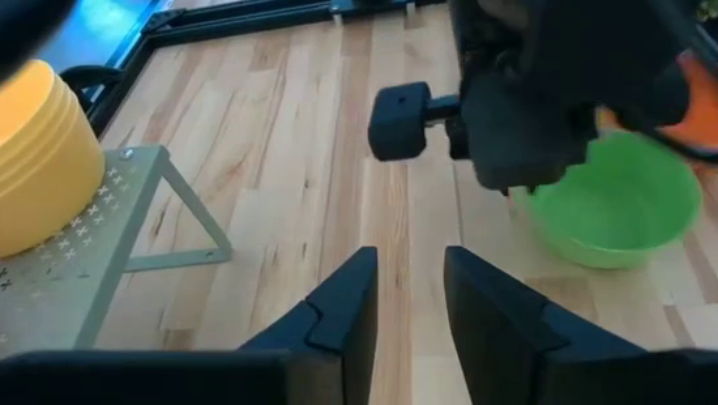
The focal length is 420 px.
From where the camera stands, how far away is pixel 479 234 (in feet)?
1.17

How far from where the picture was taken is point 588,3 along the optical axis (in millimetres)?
135

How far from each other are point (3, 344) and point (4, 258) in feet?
0.20

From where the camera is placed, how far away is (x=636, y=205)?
33.3 centimetres

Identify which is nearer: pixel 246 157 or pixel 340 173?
pixel 340 173

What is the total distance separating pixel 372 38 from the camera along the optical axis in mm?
583

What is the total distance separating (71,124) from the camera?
249 mm

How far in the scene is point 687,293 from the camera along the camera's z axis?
0.29 meters

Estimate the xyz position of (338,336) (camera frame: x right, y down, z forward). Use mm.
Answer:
(-3, 20, 62)

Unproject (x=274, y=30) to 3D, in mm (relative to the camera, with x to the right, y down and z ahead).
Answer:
(-130, -265, 651)

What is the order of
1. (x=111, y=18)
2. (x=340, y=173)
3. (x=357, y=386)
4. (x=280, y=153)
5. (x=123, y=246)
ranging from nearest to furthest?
1. (x=357, y=386)
2. (x=123, y=246)
3. (x=340, y=173)
4. (x=280, y=153)
5. (x=111, y=18)

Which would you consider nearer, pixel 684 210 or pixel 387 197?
pixel 684 210

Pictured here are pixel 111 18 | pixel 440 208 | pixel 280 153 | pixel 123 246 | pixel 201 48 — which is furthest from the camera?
pixel 111 18

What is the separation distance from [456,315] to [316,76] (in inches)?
19.71

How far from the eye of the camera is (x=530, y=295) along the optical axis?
0.249 ft

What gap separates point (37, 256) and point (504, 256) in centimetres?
31.8

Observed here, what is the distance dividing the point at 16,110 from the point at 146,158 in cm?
7.4

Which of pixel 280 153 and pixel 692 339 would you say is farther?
pixel 280 153

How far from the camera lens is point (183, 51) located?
2.192 ft

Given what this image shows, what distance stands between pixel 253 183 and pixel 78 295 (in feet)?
0.77

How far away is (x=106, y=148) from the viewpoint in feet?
1.79

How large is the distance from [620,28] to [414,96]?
0.15 m

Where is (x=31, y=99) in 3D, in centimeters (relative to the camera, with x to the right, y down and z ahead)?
(-18.0, -5.6, 23.6)
